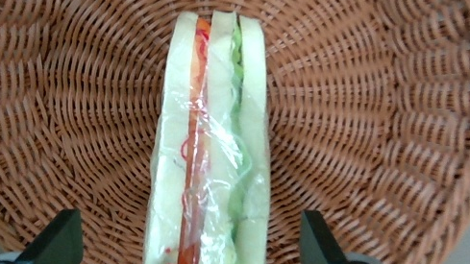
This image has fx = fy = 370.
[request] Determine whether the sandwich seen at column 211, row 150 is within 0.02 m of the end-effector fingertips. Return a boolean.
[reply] False
